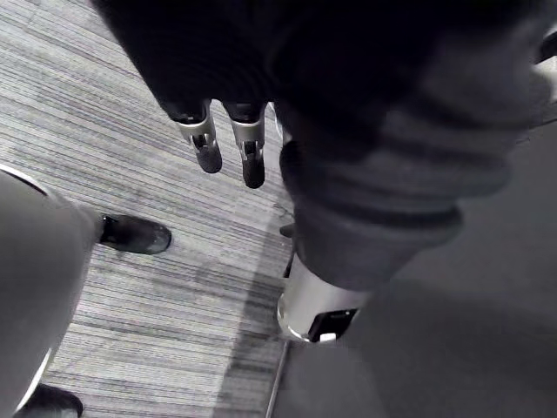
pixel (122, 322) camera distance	53.1cm
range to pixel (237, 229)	61.0cm
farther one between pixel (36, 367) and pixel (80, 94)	pixel (80, 94)
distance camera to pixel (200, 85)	8.2cm
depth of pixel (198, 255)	58.1cm
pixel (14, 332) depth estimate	14.3cm
